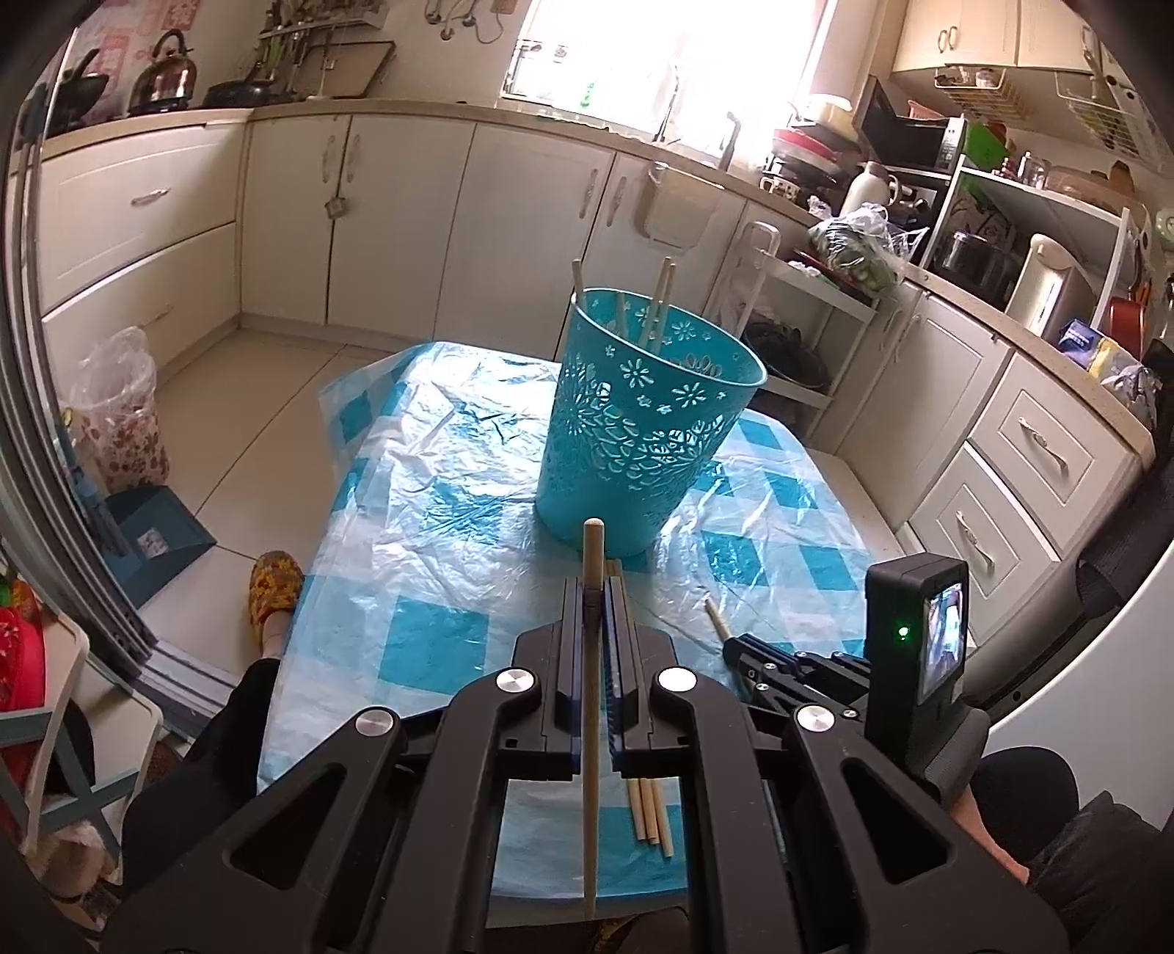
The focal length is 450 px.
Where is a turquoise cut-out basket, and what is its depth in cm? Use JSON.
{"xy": [646, 434], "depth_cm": 24.8}
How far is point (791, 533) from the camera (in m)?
0.408
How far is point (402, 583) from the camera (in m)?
0.250
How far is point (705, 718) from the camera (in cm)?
6.6
